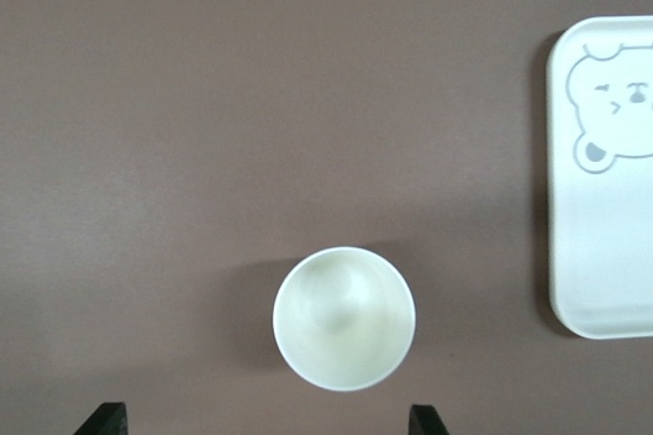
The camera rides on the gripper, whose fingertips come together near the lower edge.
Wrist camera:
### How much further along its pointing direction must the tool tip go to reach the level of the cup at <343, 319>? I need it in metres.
0.172 metres

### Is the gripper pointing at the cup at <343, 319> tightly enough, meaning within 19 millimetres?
No

